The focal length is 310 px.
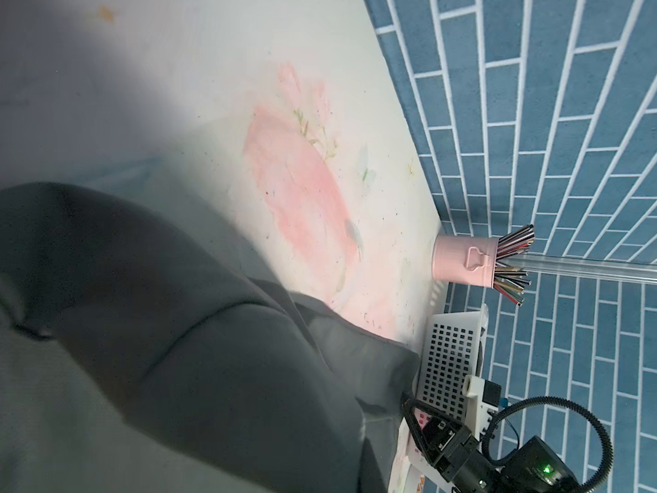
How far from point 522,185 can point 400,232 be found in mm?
262

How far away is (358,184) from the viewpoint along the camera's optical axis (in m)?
0.318

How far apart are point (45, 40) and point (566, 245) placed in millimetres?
845

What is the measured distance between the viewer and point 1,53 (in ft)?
0.347

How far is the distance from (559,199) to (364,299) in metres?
0.431

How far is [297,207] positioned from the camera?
23.6 centimetres

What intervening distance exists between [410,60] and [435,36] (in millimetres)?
40

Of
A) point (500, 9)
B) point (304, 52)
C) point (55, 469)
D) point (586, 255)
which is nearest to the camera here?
point (55, 469)

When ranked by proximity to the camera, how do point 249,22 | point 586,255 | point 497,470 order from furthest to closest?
point 586,255, point 497,470, point 249,22

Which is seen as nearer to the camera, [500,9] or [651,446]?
[500,9]

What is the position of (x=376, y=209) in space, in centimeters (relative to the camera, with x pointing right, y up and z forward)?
(5.8, 3.8, 36.3)

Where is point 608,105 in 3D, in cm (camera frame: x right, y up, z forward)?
(32.3, 15.1, 34.4)

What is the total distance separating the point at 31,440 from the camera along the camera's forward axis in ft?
0.368

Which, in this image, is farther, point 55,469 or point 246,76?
point 246,76

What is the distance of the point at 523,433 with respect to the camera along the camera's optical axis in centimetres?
66.1

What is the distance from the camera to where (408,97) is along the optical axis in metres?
0.430

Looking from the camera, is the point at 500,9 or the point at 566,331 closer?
the point at 500,9

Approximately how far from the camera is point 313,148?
0.247 meters

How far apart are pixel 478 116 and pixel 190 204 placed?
404 mm

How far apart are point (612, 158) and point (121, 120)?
1.823 feet

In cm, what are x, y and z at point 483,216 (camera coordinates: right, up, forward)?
(34.5, 5.8, 66.2)

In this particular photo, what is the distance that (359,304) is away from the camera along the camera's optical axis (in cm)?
34.4

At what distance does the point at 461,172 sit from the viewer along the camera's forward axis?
0.542m
